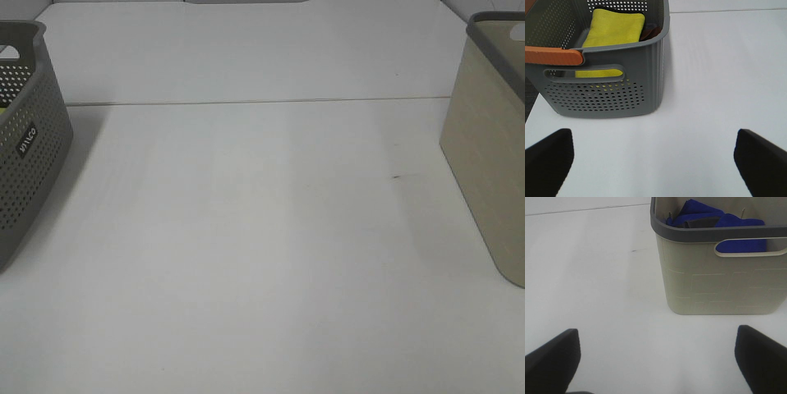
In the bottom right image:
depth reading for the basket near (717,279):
0.307 metres
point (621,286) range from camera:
0.474 metres
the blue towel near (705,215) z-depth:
0.547 metres
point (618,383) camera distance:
0.340 metres
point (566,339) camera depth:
0.104 metres
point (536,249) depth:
0.586 metres
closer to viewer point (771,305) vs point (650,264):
point (771,305)
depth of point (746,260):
0.269 metres
